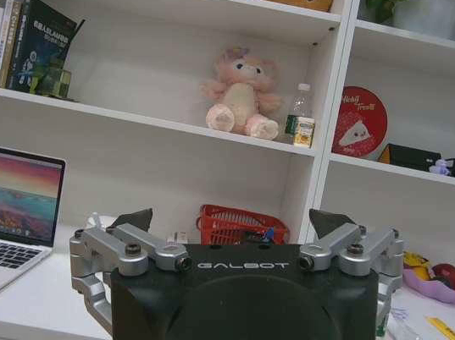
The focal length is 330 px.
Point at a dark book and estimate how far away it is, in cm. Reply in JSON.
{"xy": [45, 30], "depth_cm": 93.1}
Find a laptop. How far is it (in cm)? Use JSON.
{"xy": [3, 189], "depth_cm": 72.4}
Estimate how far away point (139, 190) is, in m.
1.060
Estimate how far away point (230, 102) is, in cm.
93.7
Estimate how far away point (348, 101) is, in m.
1.002
